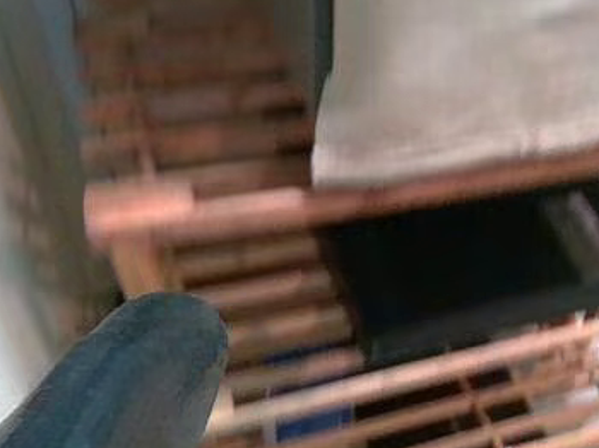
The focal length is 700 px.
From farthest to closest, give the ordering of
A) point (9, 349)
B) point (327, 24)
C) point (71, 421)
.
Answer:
point (9, 349) > point (327, 24) > point (71, 421)

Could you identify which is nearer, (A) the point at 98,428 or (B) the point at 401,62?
(A) the point at 98,428

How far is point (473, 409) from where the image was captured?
2.247 feet

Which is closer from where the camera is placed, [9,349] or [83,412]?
[83,412]

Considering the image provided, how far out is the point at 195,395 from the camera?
0.302 feet

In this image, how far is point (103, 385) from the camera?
0.071 m

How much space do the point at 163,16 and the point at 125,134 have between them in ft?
0.508

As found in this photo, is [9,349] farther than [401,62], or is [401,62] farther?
[9,349]

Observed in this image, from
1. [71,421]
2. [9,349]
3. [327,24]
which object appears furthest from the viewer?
[9,349]

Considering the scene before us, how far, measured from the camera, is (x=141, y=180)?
1.165 ft

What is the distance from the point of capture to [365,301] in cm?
49.8

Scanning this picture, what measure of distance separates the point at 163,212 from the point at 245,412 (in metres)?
0.183

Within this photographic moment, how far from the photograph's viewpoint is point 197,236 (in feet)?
1.137

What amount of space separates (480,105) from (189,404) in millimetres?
284

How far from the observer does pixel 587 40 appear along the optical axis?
33.1cm

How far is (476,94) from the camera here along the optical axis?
0.336 meters

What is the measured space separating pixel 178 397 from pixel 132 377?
0.041 feet

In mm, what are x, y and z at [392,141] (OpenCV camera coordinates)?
(47, -41, 343)

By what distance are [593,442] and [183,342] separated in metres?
0.669

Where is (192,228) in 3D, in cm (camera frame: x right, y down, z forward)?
(-5.0, 0.2, 34.3)

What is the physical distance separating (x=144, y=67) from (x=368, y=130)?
0.620ft

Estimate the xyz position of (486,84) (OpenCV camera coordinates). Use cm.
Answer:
(9.2, -6.8, 33.4)

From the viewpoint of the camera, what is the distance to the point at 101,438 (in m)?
0.065
